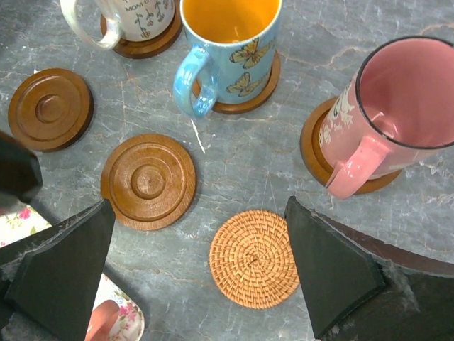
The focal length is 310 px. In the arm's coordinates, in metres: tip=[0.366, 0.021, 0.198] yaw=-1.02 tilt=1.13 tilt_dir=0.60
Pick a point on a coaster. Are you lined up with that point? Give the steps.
Coaster: pixel (313, 153)
Spot straight below the gripper: (218, 228)
Error right in the image ≈ 0.103 m
Error up in the image ≈ 0.079 m
Image right, in the arm's axes = (cos(yaw), sin(yaw)) = (cos(-1.02), sin(-1.02)) = (0.523, -0.852)
Image up, in the arm's axes = (-sin(yaw), cos(yaw)) = (0.852, 0.523)
Move = error right * image right + error up * image up = 0.103 * (0.523, -0.852) + 0.079 * (0.852, 0.523) = (0.121, -0.046) m
Target = tip + move = (0.366, 0.021) + (0.121, -0.046) = (0.487, -0.025) m
Length of the move = sqrt(0.121^2 + (-0.046)^2) = 0.129 m
Lined up (within 0.02 m)? 0.129 >= 0.02, so no
